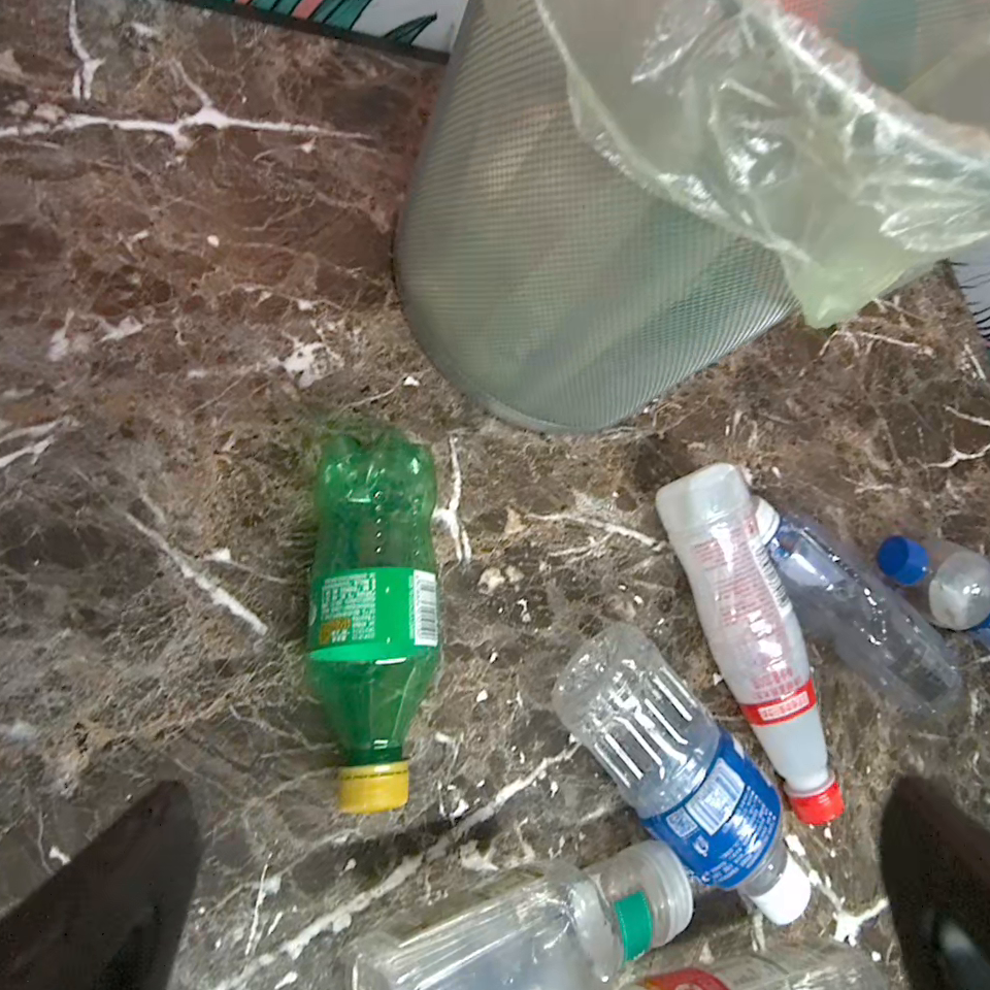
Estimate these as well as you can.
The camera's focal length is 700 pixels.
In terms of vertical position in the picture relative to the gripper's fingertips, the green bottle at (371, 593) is further up.
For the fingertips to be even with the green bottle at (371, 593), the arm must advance 19 cm.
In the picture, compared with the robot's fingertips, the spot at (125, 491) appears higher.
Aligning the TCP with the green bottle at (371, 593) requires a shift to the left.
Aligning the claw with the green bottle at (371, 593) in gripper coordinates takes 7 cm left and 12 cm down.
